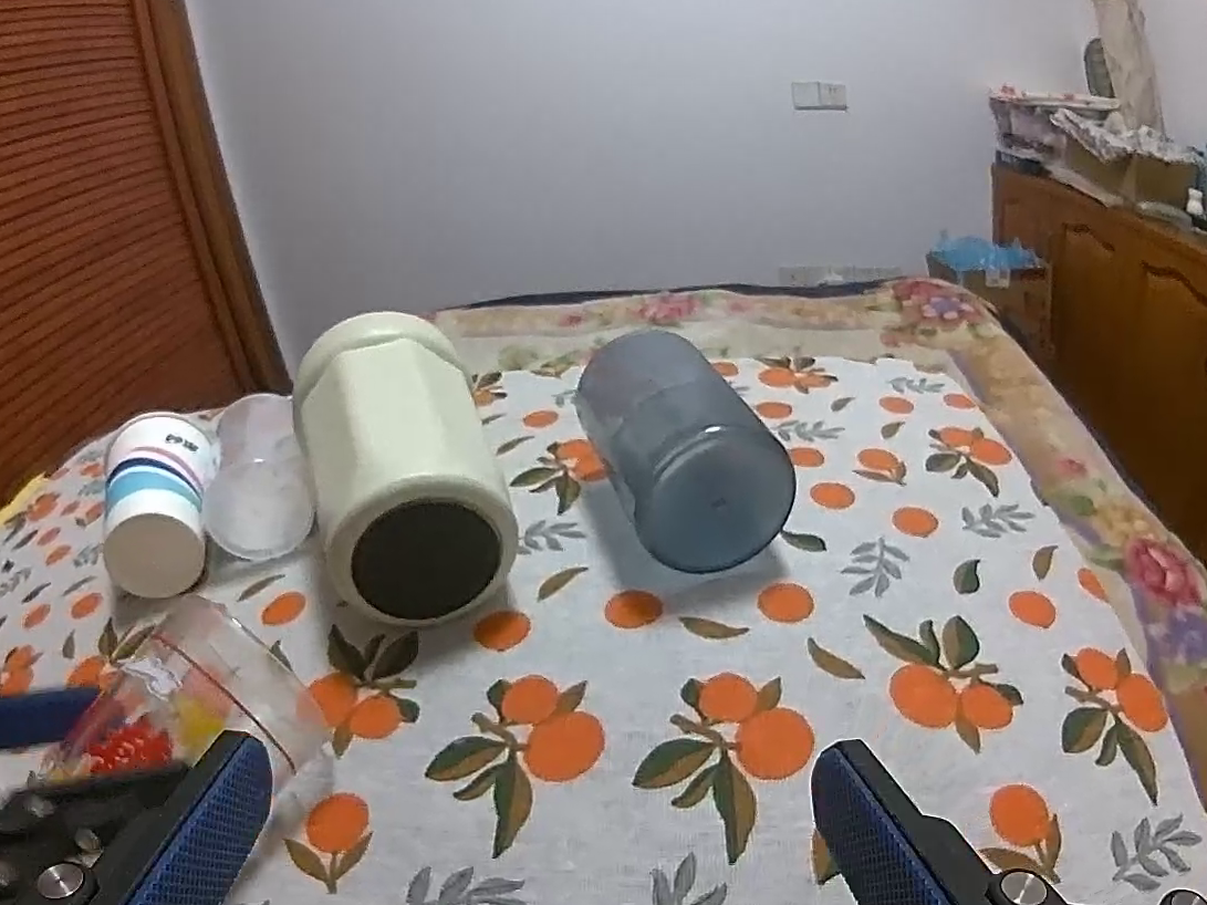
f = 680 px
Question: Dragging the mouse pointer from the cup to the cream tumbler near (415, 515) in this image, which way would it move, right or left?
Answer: Right.

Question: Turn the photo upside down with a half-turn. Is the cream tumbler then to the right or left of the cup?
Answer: Left.

